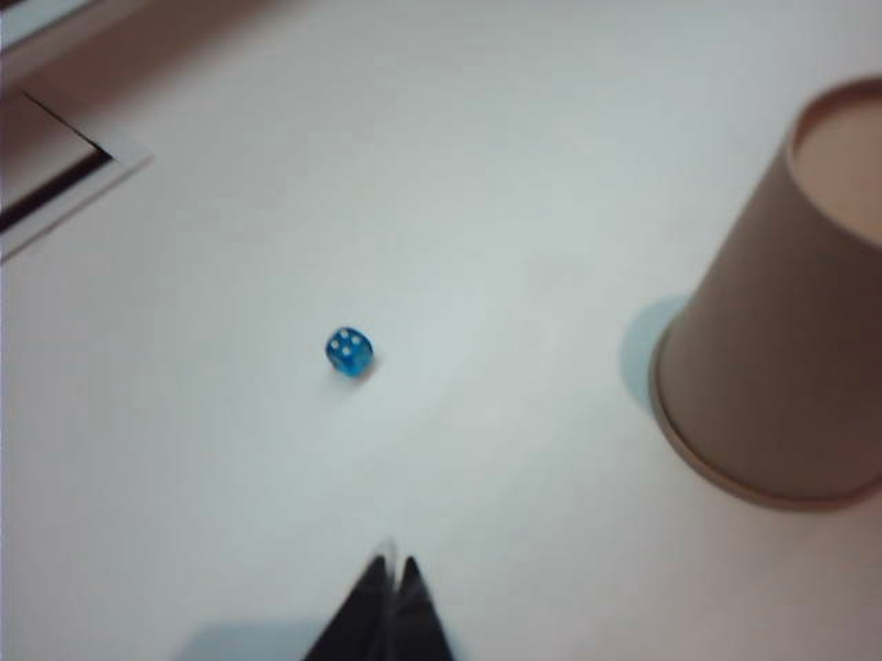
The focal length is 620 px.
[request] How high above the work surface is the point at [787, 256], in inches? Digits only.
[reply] 3.1
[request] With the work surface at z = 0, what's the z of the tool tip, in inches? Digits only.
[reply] 3.2
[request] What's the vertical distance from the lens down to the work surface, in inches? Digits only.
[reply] 7.1
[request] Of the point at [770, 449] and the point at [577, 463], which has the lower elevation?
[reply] point at [577, 463]
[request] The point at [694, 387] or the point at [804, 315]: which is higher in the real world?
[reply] point at [804, 315]
